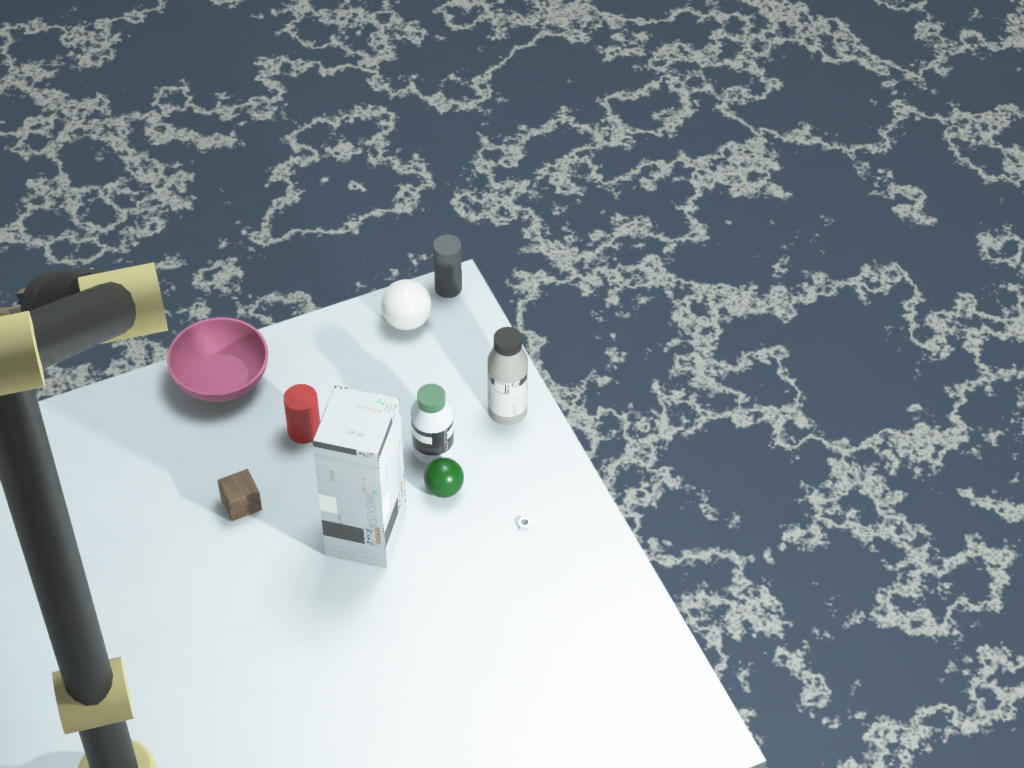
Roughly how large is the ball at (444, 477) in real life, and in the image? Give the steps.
Actual span ≈ 4.2 cm
Edge pixels: (444, 457), (444, 497)
Span in the image = 497 - 457 = 40 px
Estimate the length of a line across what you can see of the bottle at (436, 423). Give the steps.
Actual span ≈ 4.4 cm
Edge pixels: (411, 423), (453, 423)
Span in the image = 453 - 411 = 42 px
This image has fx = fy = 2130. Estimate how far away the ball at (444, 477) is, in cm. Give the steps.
Distance from the camera = focal length * actual span / span in the image = 2130 * 4.2 / 40 = 223.7 cm
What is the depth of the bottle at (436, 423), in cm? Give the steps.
Distance from the camera = focal length * actual span / span in the image = 2130 * 4.4 / 42 = 223.1 cm
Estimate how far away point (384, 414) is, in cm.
207.3
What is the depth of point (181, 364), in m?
2.347
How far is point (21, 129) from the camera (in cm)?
378.8
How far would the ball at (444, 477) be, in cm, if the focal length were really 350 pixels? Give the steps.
Distance from the camera = focal length * actual span / span in the image = 350 * 4.2 / 40 = 36.8 cm
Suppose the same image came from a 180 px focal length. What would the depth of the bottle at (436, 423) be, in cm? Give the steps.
Distance from the camera = focal length * actual span / span in the image = 180 * 4.4 / 42 = 18.9 cm
